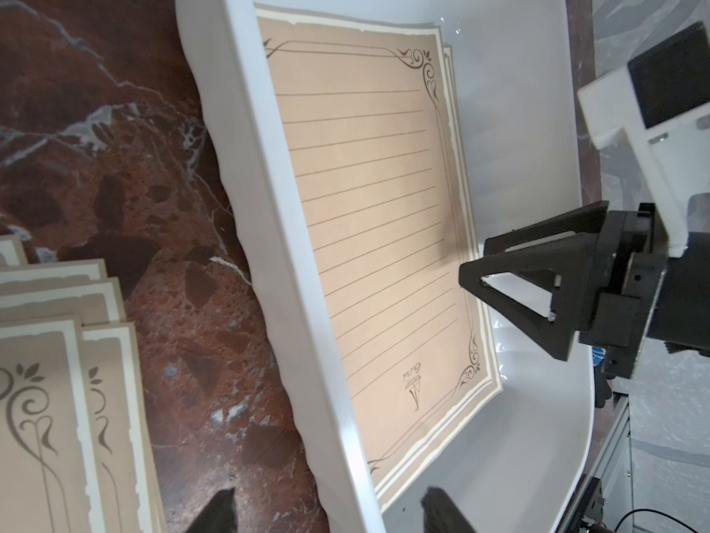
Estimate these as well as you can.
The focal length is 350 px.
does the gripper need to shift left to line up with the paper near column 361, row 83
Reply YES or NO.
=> NO
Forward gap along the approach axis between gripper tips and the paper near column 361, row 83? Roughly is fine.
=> About 7 inches
